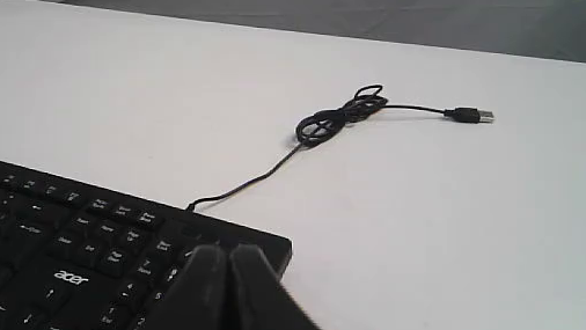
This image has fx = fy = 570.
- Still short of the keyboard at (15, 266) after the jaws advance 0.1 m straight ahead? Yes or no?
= Yes
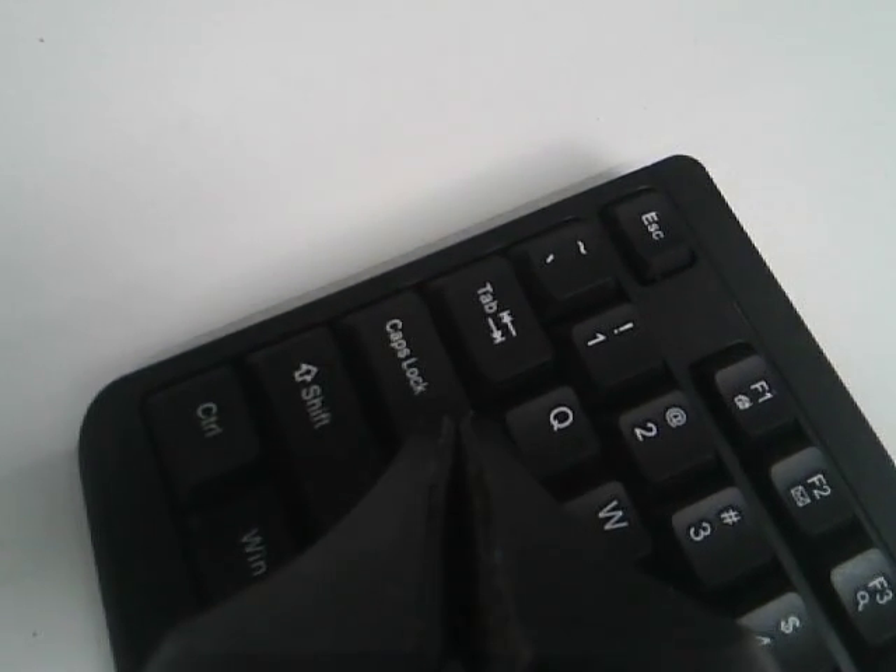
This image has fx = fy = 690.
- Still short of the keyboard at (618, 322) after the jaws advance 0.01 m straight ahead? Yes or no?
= Yes
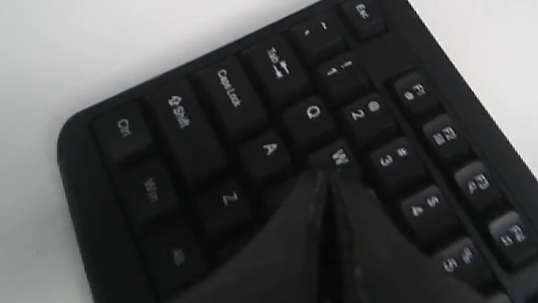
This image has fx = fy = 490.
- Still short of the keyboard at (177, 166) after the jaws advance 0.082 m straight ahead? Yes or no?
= No
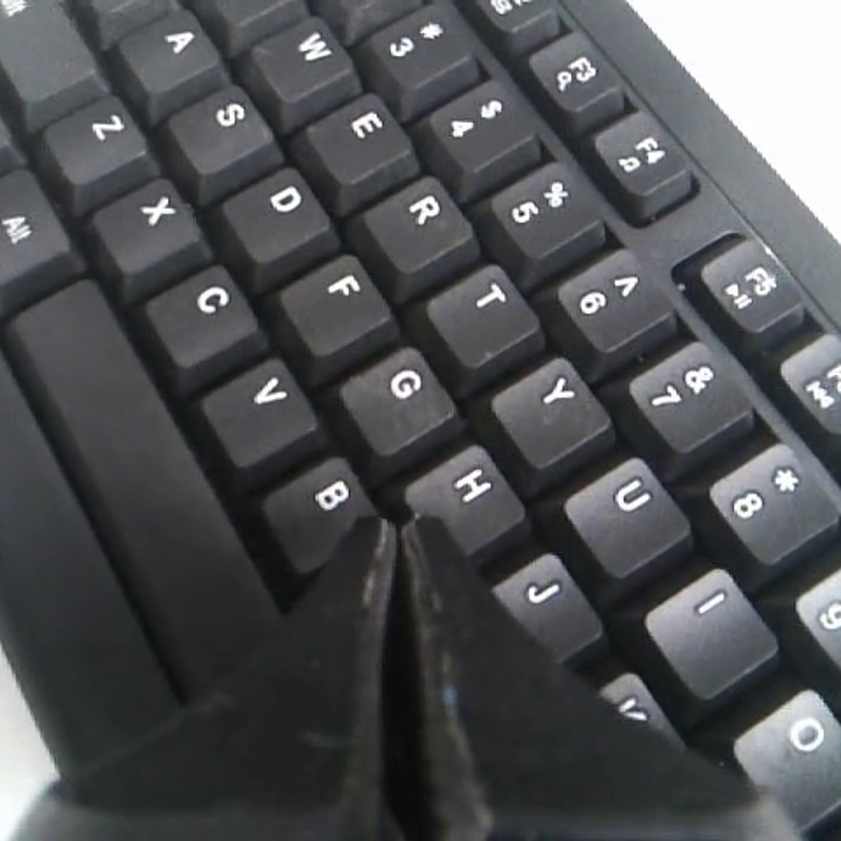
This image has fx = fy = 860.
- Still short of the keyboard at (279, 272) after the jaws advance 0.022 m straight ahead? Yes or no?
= Yes
